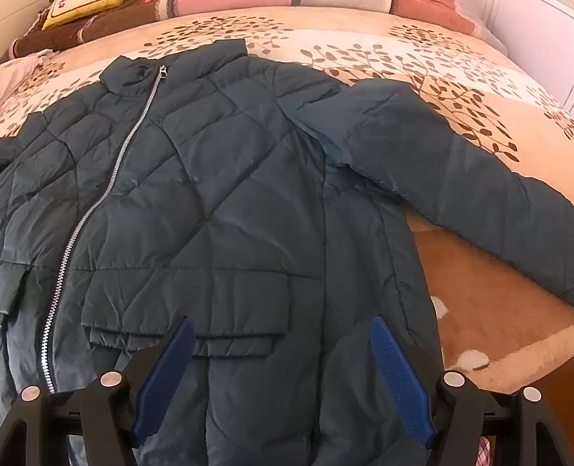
Between the surface at (306, 106) and the surface at (346, 231), which is nearer the lens?
surface at (346, 231)

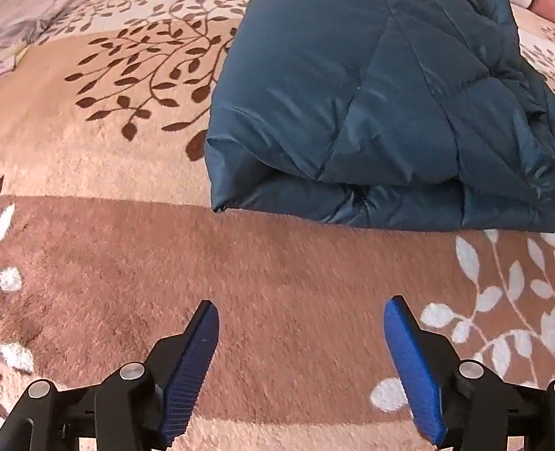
Between the surface at (427, 360) and the surface at (119, 301), which is nearer the lens?
surface at (427, 360)

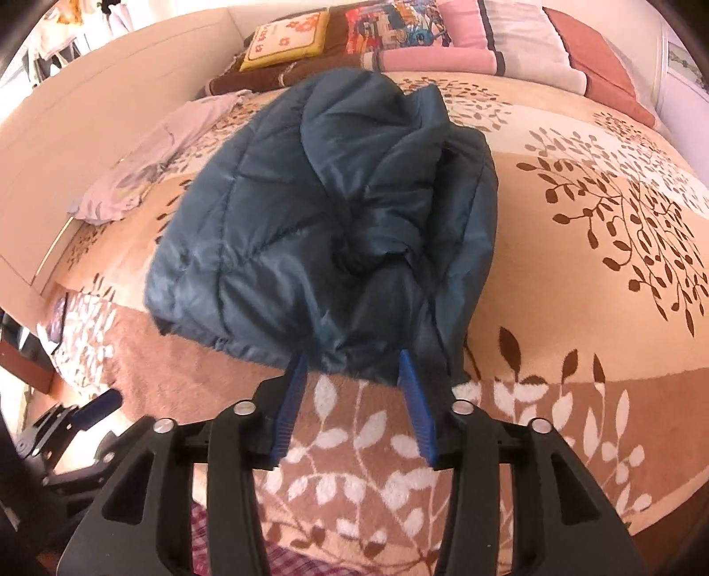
Between the surface at (307, 258) and the surface at (490, 207), which is nearer the lens?
surface at (307, 258)

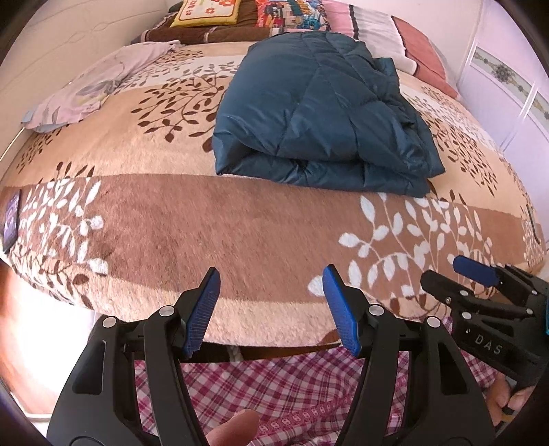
Between the surface at (306, 77) and the surface at (450, 191), which is nearer the lens?
surface at (306, 77)

